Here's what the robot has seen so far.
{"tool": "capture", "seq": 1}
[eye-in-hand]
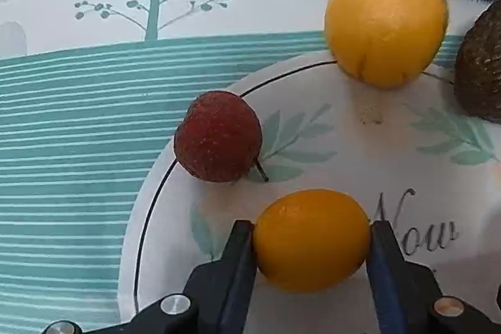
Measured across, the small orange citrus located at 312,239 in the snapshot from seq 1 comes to 3.4 centimeters.
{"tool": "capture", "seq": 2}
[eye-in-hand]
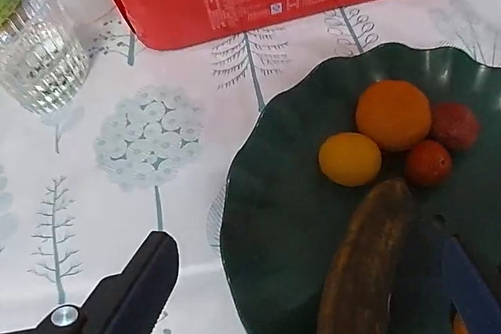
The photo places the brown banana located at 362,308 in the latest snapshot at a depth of 16.7 centimeters.
